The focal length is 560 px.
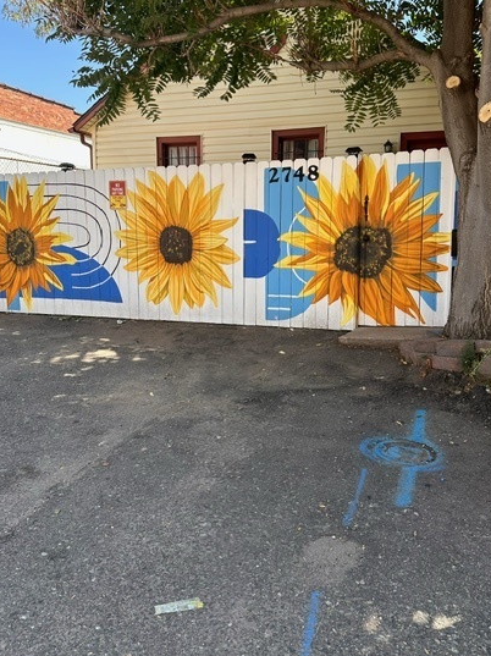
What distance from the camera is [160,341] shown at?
7401 millimetres

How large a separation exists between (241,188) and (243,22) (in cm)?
208

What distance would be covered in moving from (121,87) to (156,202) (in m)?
1.77

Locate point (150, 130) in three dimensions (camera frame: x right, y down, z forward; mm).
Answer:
(-2136, -4467, 12376)

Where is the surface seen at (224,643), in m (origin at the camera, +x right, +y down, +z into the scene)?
(-0.08, 1.22, 2.22)

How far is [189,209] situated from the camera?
8.05 metres

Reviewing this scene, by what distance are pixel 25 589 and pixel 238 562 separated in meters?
0.97

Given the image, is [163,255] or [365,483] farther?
[163,255]

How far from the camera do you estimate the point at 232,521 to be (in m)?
3.09

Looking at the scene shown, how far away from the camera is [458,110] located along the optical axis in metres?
5.95

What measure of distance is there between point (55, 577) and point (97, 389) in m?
3.00

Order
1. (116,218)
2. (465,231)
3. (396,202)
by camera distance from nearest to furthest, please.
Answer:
(465,231) < (396,202) < (116,218)

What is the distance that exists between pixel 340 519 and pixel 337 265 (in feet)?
15.6

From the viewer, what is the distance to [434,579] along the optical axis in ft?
8.44

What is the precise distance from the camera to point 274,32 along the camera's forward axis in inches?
282

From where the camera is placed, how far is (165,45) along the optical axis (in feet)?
21.8

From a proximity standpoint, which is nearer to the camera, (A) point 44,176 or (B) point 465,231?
(B) point 465,231

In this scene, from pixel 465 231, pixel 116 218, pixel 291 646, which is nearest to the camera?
pixel 291 646

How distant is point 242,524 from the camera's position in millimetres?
3050

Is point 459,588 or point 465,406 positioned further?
point 465,406

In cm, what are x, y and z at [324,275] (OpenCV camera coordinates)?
(106, -71, 747)

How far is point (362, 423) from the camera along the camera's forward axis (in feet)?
14.8

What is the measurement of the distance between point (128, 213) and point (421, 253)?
4.32 metres
